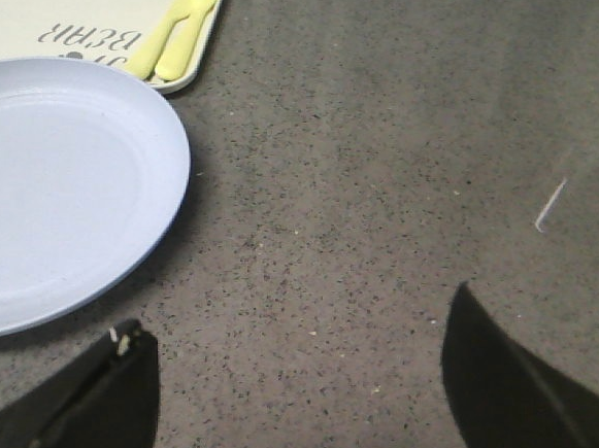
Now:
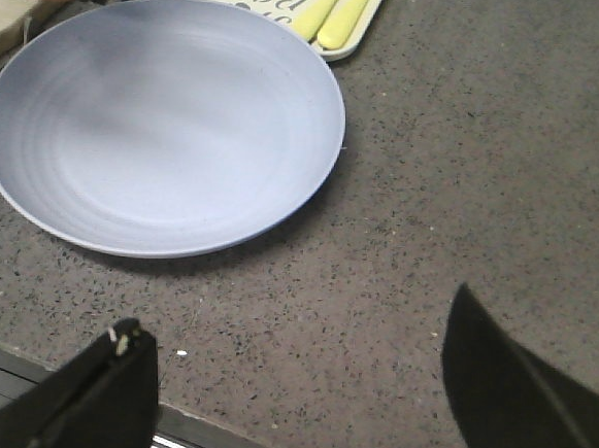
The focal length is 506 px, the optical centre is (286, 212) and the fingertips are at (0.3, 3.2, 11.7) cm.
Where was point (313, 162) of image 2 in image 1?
[166, 196]
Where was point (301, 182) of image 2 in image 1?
[157, 218]
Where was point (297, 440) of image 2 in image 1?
out of view
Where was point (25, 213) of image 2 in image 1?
out of view
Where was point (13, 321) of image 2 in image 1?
out of view
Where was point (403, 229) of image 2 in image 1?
[270, 239]
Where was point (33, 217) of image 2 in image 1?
out of view
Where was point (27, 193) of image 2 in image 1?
out of view
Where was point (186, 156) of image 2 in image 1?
[32, 219]
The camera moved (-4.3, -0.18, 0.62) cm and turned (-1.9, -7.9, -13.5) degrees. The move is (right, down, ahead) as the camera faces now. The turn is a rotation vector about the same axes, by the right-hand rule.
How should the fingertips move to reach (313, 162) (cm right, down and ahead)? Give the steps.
Same point in image 1: (166, 196)
Lens distortion: small
With the camera's turn undone = (166, 196) rotated by (1.9, 7.9, 13.5) degrees = (246, 161)
Parallax in x = 246 - 313 = -67 px
Pixels from centre = 246 - 286 = -40 px
Depth = (focal length · move right - pixels from centre · move ahead) / parallax = (506 · (-4.3) - (-40) · 0.62) / (-67) = (-2175.8 - (-24.8)) / (-67) = -2151 / (-67) = 32.1 cm
Right of the camera = (x - centre x) · depth / focal length = (313 - 286) · 32.1 / 506 = 1.7 cm
Down from the camera = (y - centre y) · depth / focal length = (162 - 212) · 32.1 / 506 = -3.2 cm
From the fingertips = (right, down, depth) - fingertips = (1.7, -3.2, 32.1) - (0.3, 3.2, 11.7) = (1.4, -6.4, 20.4) cm
Between the fingers? no
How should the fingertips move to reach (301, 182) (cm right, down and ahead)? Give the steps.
Same point in image 1: (157, 218)
Lens distortion: small
With the camera's turn undone = (157, 218) rotated by (1.9, 7.9, 13.5) degrees = (233, 180)
Parallax in x = 233 - 301 = -68 px
Pixels from centre = 233 - 286 = -53 px
Depth = (focal length · move right - pixels from centre · move ahead) / parallax = (506 · (-4.3) - (-53) · 0.62) / (-68) = (-2175.8 - (-32.86)) / (-68) = -2142.94 / (-68) = 31.5 cm
Right of the camera = (x - centre x) · depth / focal length = (301 - 286) · 31.5 / 506 = 0.9 cm
Down from the camera = (y - centre y) · depth / focal length = (182 - 212) · 31.5 / 506 = -1.9 cm
From the fingertips = (right, down, depth) - fingertips = (0.9, -1.9, 31.5) - (0.3, 3.2, 11.7) = (0.6, -5.1, 19.8) cm
Between the fingers? no
